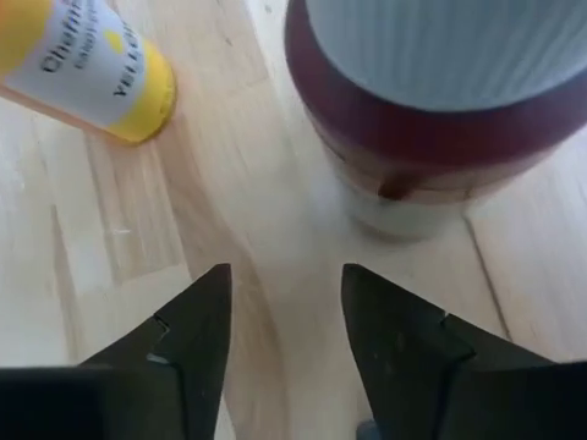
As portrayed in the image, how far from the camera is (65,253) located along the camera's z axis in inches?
5.31

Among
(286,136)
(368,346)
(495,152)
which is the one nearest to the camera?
(495,152)

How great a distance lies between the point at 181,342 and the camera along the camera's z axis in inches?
2.49

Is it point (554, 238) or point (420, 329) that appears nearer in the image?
point (420, 329)

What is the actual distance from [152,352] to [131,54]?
0.267 ft

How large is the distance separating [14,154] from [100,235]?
5.0cm

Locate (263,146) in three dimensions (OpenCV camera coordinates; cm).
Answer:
(-1.0, -2.3, 12.4)

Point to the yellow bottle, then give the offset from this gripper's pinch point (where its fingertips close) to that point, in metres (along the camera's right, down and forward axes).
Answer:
(53, 61), offset (-0.052, -0.051, -0.030)

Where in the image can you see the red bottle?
[455,111]

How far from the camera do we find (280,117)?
124mm

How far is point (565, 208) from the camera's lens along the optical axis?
0.358 ft

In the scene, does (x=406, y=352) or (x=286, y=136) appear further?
(x=286, y=136)

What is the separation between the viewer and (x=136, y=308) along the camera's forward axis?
129 millimetres

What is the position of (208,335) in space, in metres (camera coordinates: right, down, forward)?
(-0.015, 0.020, 0.069)

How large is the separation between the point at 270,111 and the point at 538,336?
0.317 feet

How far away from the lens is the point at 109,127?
112 millimetres

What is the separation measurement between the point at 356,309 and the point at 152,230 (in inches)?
2.77

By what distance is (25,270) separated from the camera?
0.452 feet

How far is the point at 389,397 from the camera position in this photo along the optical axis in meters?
0.088
